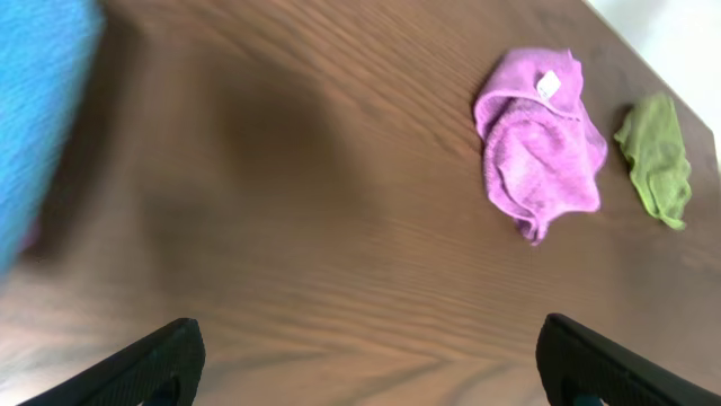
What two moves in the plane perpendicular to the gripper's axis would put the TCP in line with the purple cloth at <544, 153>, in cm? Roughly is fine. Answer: right 18 centimeters / down 4 centimeters
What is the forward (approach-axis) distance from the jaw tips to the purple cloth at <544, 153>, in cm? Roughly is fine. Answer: 28 centimeters
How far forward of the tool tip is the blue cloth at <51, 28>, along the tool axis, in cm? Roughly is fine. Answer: 6 centimeters
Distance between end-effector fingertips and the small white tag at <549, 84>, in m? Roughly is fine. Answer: 0.36 meters
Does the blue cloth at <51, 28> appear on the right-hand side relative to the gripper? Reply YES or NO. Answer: NO
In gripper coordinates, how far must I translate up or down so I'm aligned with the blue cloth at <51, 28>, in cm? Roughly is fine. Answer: up 7 centimeters
